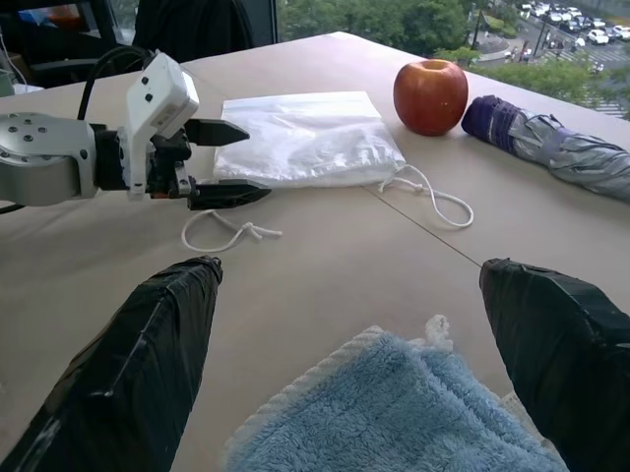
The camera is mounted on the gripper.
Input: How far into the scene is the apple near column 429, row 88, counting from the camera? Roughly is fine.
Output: 43 cm
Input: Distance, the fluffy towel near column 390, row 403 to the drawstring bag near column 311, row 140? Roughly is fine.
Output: 34 cm
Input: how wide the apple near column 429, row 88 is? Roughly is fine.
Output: 8 cm
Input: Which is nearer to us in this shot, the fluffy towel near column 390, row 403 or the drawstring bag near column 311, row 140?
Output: The fluffy towel
